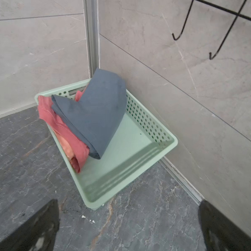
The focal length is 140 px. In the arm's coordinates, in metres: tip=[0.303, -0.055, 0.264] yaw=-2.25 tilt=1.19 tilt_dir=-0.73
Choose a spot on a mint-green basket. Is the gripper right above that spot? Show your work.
Mint-green basket: at (173, 142)
Spot straight below the gripper: (112, 241)
Gap right in the image ≈ 0.137 m
Gap up in the image ≈ 0.179 m
Image right, in the arm's axes = (cos(yaw), sin(yaw)) = (cos(-2.25), sin(-2.25)) = (-0.628, -0.778)
Image up, in the arm's axes = (-sin(yaw), cos(yaw)) = (0.778, -0.628)
Move = gap right × image right + gap up × image up = 0.137 × (-0.628, -0.778) + 0.179 × (0.778, -0.628) = (0.053, -0.219) m
New position = tip + move = (0.303, -0.055) + (0.053, -0.219) = (0.356, -0.274) m
Distance to move = √(0.053² + (-0.219)²) = 0.225 m
Lined up (within 0.02 m)? 0.225 ≥ 0.02, so no
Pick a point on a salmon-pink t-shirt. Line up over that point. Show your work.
Salmon-pink t-shirt: at (65, 132)
Spot straight below the gripper: (112, 241)
Gap right in the image ≈ -0.126 m
Gap up in the image ≈ 0.183 m
Image right, in the arm's axes = (cos(yaw), sin(yaw)) = (cos(-2.25), sin(-2.25)) = (-0.628, -0.778)
Image up, in the arm's axes = (-sin(yaw), cos(yaw)) = (0.778, -0.628)
Move = gap right × image right + gap up × image up = -0.126 × (-0.628, -0.778) + 0.183 × (0.778, -0.628) = (0.222, -0.017) m
New position = tip + move = (0.303, -0.055) + (0.222, -0.017) = (0.525, -0.072) m
Distance to move = √(0.222² + (-0.017)²) = 0.223 m
Lined up already (within 0.02 m)? 0.223 ≥ 0.02, so no
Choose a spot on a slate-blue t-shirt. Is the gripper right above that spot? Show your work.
Slate-blue t-shirt: at (94, 113)
Spot straight below the gripper: (112, 241)
Gap right in the image ≈ -0.067 m
Gap up in the image ≈ 0.228 m
Image right, in the arm's axes = (cos(yaw), sin(yaw)) = (cos(-2.25), sin(-2.25)) = (-0.628, -0.778)
Image up, in the arm's axes = (-sin(yaw), cos(yaw)) = (0.778, -0.628)
Move = gap right × image right + gap up × image up = -0.067 × (-0.628, -0.778) + 0.228 × (0.778, -0.628) = (0.219, -0.091) m
New position = tip + move = (0.303, -0.055) + (0.219, -0.091) = (0.522, -0.146) m
Distance to move = √(0.219² + (-0.091)²) = 0.237 m
Lined up (within 0.02 m)? 0.237 ≥ 0.02, so no
